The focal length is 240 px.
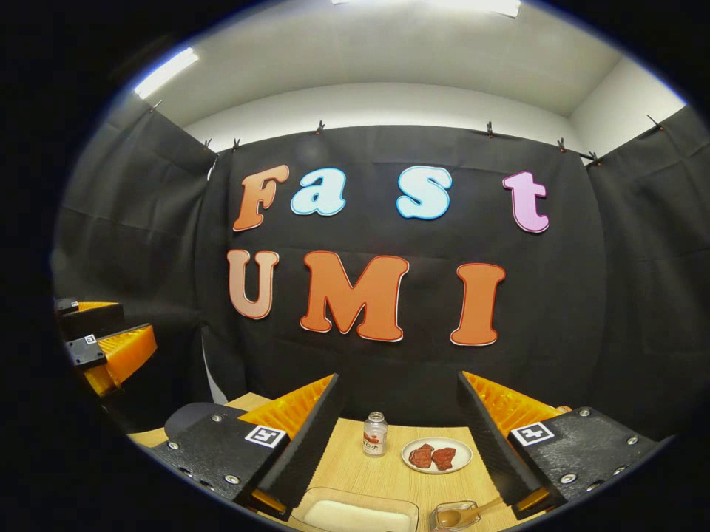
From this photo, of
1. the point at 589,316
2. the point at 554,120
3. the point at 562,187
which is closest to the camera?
the point at 589,316

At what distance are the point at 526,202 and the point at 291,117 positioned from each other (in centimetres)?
120.7

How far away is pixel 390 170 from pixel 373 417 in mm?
877

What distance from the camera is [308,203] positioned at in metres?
0.844

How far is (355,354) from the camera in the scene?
2.415ft

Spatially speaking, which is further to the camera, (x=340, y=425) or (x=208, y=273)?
(x=208, y=273)

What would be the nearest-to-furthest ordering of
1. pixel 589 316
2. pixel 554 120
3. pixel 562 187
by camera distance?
pixel 589 316, pixel 562 187, pixel 554 120

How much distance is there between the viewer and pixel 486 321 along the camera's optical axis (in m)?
0.642

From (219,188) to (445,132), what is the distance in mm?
1064

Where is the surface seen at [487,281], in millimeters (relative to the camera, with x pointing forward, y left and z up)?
(658, -412, -56)

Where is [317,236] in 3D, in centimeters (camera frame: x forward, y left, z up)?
(82.1, 13.3, 11.8)

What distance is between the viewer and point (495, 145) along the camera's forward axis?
710 millimetres

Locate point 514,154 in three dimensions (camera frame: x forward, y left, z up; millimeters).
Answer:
(685, -606, 520)

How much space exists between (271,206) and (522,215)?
3.127ft

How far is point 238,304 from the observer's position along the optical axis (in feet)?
2.898

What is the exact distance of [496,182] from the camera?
69.1 centimetres

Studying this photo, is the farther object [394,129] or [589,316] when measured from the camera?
[394,129]

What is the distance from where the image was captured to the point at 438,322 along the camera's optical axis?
0.681 m

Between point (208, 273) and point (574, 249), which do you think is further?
point (208, 273)

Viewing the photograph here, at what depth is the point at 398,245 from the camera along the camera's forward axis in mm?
746

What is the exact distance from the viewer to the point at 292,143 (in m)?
0.921

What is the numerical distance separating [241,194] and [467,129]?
102.7 centimetres

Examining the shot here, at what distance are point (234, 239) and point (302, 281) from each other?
40.8 cm
